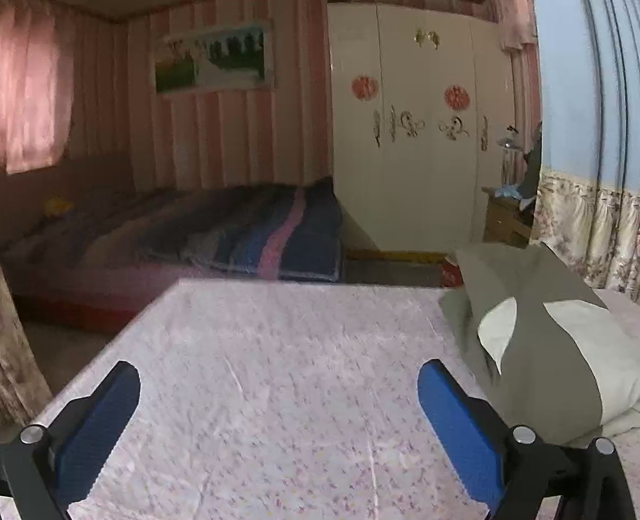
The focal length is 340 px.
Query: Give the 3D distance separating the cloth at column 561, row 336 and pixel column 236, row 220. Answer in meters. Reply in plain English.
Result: About 1.74 m, straight-line.
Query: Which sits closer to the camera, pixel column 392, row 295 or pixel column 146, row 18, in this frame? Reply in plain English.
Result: The nearer one is pixel column 392, row 295.
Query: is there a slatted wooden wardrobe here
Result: Nope
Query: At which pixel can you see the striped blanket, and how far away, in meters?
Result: column 221, row 230, 1.68 m
